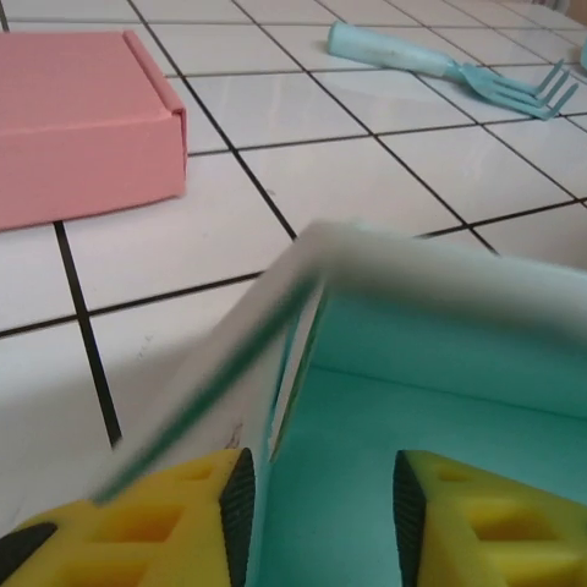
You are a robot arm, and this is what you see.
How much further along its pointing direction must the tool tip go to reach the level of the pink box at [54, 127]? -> 13.0 cm or so.
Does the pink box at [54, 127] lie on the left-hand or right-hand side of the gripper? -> The answer is left.
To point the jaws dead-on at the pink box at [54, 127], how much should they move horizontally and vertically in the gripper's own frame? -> Move 10.6 cm left and 4.8 cm up.
